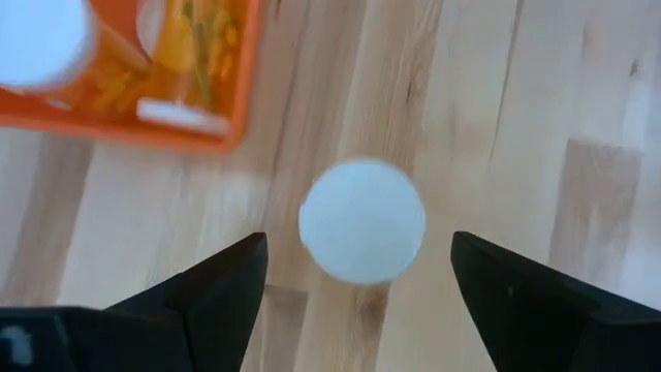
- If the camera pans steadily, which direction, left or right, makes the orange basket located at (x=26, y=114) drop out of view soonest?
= right
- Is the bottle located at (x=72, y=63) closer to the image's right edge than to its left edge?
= no
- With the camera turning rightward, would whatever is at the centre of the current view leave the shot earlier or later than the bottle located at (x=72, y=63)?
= later
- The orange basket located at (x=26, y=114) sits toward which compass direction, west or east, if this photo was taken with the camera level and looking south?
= east
